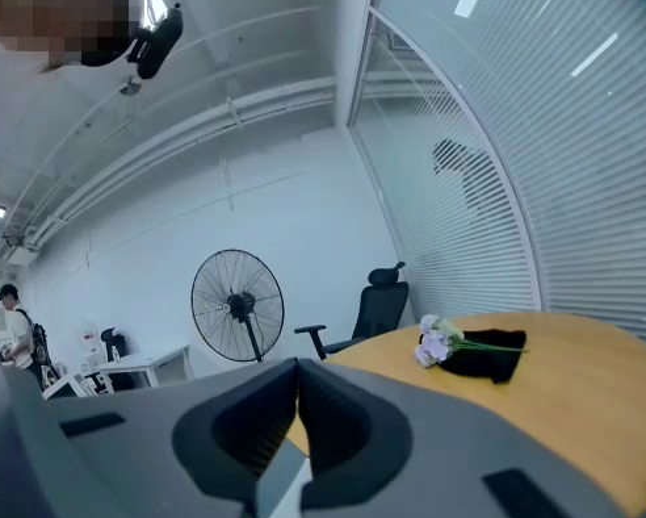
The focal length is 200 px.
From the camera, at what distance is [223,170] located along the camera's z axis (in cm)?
192.5

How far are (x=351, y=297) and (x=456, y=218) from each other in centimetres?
114.8

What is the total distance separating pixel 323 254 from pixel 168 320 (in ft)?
5.99

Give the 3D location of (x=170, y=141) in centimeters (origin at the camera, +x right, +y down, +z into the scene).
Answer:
(-150.5, -119.0, 144.7)

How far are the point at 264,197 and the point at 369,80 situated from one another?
1.40 meters

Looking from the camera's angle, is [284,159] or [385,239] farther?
[284,159]

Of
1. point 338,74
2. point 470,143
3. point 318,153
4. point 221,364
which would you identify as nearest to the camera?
point 470,143

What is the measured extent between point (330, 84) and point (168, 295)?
2.75m

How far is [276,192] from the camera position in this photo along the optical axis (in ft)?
6.28

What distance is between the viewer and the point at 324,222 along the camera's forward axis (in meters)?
1.88

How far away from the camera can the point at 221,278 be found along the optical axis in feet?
4.19

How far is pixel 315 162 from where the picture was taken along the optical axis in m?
1.97

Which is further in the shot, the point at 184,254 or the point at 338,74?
the point at 184,254

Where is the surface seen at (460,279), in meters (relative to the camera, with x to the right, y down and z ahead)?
(0.749, 0.111, 0.974)

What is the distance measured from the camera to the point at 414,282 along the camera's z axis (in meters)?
1.50

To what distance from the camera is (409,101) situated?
89.0cm

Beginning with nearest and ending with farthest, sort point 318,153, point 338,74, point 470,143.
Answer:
point 470,143, point 338,74, point 318,153

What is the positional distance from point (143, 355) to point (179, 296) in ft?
2.56

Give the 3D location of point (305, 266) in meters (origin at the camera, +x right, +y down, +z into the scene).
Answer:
(-0.165, 0.068, 1.837)

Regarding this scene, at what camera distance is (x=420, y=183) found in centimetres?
109.2

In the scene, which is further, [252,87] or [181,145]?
[252,87]

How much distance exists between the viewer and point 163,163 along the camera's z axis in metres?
1.89

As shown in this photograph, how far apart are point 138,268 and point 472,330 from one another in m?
2.90
